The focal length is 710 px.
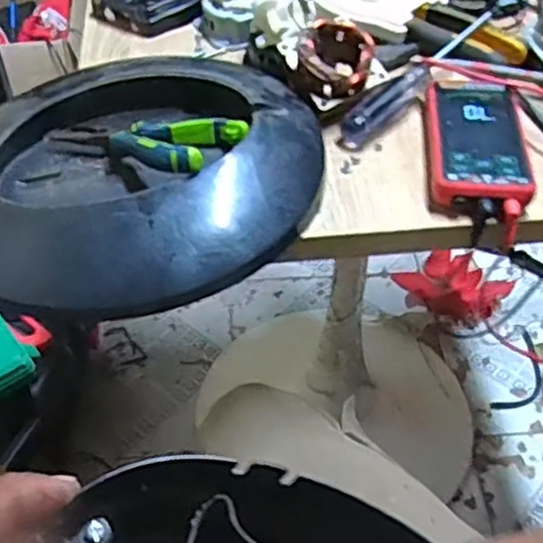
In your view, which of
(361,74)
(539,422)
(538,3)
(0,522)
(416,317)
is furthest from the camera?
(416,317)

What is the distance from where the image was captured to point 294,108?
57.9cm

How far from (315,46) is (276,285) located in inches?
36.21

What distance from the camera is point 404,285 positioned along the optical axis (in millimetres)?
1471

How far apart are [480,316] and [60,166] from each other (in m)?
1.015

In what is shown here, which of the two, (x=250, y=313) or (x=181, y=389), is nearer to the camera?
(x=181, y=389)

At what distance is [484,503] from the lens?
3.846 feet

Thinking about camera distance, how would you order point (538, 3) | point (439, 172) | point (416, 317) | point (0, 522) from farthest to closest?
point (416, 317) → point (538, 3) → point (439, 172) → point (0, 522)

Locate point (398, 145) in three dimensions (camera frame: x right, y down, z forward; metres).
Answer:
(0.106, -0.105, 0.605)

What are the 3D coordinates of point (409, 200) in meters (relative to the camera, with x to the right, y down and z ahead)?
(0.107, -0.055, 0.559)

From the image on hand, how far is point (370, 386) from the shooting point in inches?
46.43

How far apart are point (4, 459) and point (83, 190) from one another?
25.02 inches

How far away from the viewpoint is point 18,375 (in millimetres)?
1003

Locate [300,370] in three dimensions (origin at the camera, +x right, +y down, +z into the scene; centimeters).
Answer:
(5.0, 17.5, 124.3)

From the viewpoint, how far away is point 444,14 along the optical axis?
0.716 meters

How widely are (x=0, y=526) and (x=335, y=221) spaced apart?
0.378m

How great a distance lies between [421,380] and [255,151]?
88.2cm

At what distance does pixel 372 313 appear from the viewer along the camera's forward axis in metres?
1.444

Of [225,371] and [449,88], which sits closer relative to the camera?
[449,88]

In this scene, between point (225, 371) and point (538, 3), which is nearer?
point (538, 3)

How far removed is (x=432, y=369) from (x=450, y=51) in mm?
782

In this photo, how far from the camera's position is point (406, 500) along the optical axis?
1.733 feet

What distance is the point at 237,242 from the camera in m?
0.500
